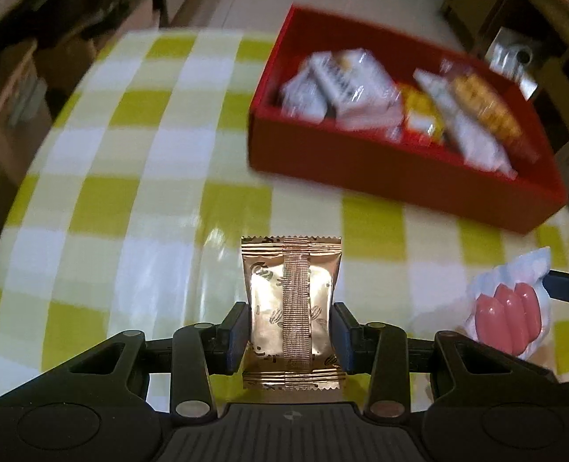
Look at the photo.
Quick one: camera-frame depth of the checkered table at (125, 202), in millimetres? 244 millimetres
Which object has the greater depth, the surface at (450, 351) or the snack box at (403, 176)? the snack box at (403, 176)
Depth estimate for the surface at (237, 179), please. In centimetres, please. 26.5 centimetres
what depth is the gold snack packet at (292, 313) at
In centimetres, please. 15.0 centimetres
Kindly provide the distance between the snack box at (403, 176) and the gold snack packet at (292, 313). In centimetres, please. 14.8 centimetres
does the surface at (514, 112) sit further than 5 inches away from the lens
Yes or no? yes
